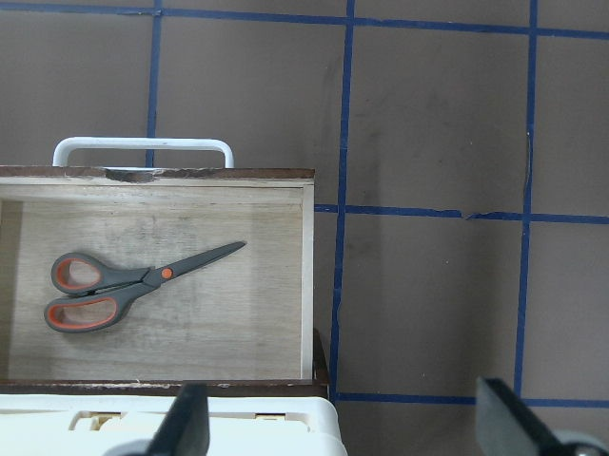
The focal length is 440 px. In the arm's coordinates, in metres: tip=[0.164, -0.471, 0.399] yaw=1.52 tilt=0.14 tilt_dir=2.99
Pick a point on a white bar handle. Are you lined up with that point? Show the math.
White bar handle: pixel (68, 144)
Where the gripper would land: (313, 289)
Offset right in the picture ≈ -0.233 m
Offset up in the picture ≈ 0.152 m
Picture right, in the arm's axes = (cos(yaw), sin(yaw)) = (cos(1.52), sin(1.52)) = (0.051, 0.999)
Picture up, in the arm's axes = (-sin(yaw), cos(yaw)) = (-0.999, 0.051)
Move = offset right × picture right + offset up × picture up = -0.233 × (0.051, 0.999) + 0.152 × (-0.999, 0.051) = (-0.164, -0.225) m
Goal = tip + move = (0.164, -0.471) + (-0.164, -0.225) = (0.000, -0.696) m
Distance to move = √((-0.164)² + (-0.225)²) = 0.278 m
Lined up (within 0.02 m)? 0.278 ≥ 0.02, so no
